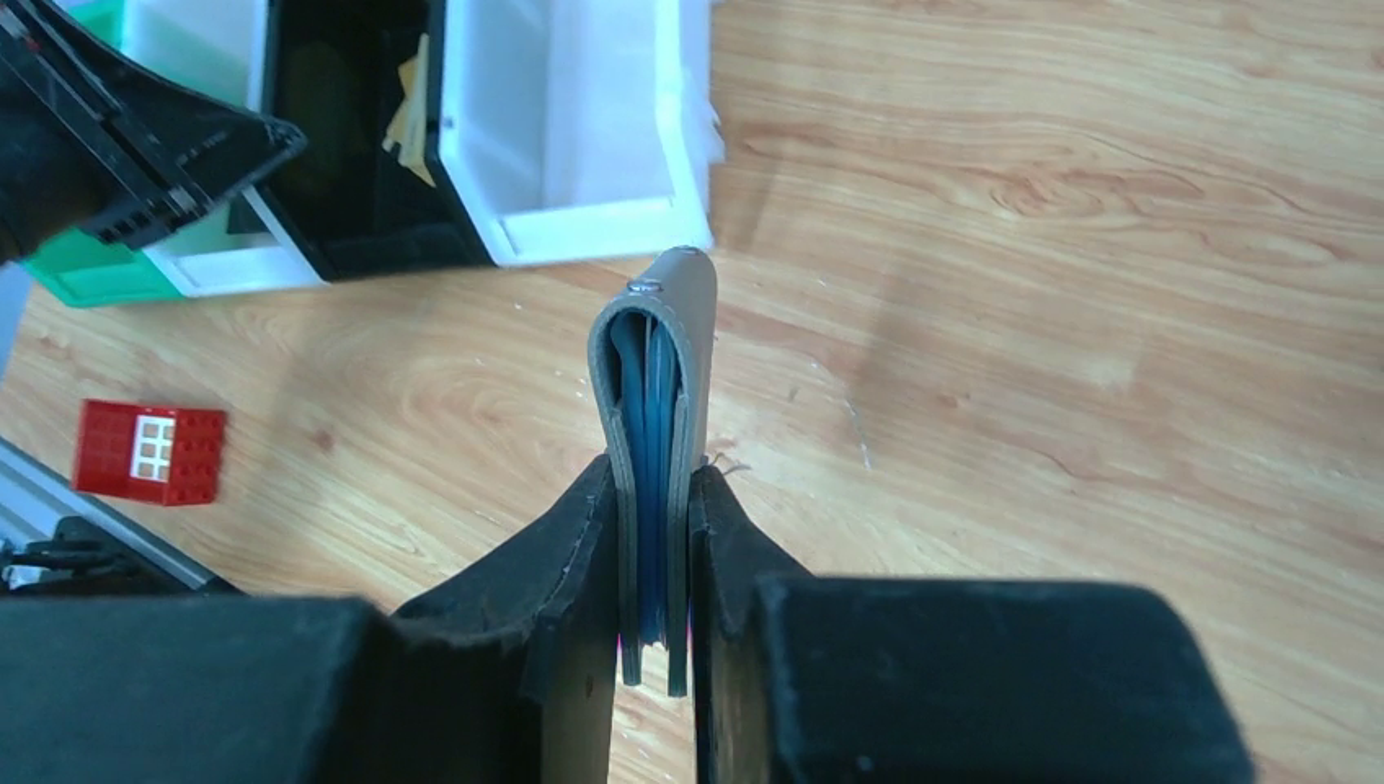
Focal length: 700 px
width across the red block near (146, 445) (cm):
6.0
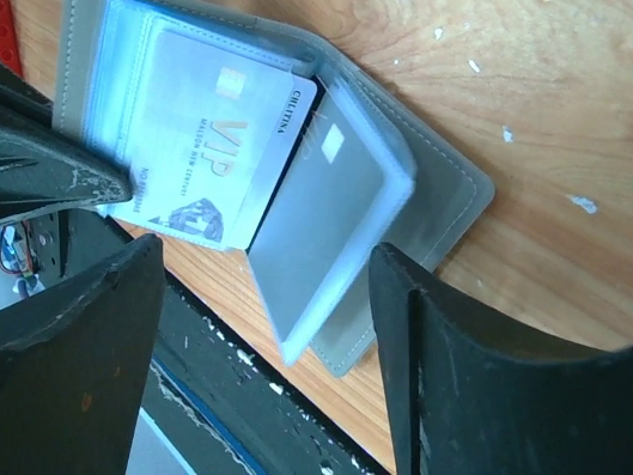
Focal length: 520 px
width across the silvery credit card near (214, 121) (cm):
5.7
